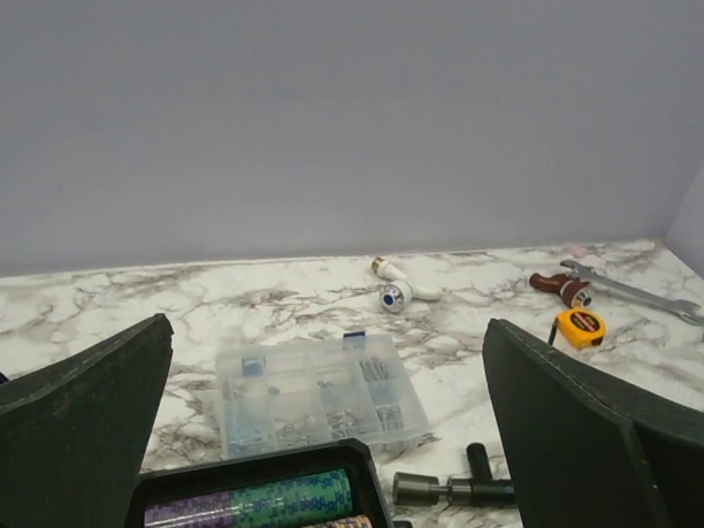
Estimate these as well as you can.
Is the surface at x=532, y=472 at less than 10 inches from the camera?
Yes.
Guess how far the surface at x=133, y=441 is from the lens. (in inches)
4.9 inches.
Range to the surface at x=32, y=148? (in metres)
0.609 metres.
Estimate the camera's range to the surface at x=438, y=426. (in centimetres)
57.1 centimetres.
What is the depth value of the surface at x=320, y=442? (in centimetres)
49.5 centimetres.
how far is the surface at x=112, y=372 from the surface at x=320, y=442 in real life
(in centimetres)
40.8 centimetres.
